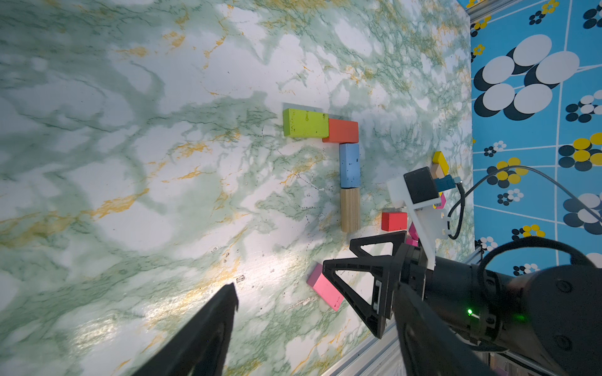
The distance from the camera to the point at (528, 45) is 60.6 centimeters.
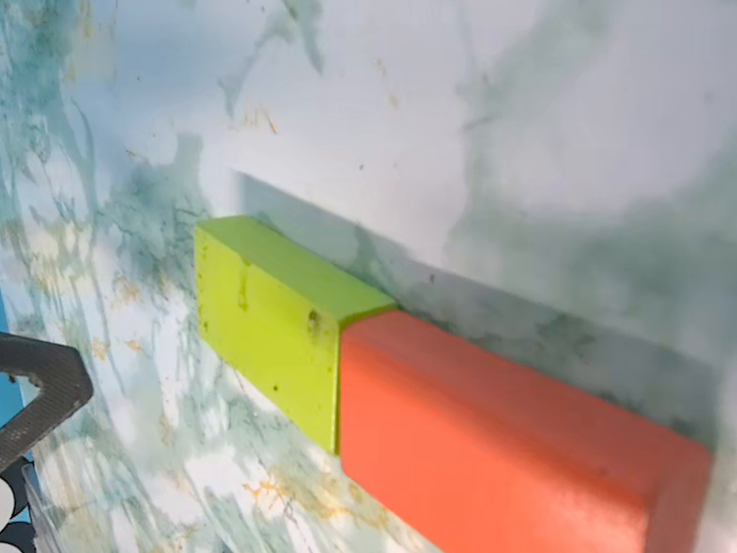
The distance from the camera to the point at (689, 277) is 8.3 centimeters.
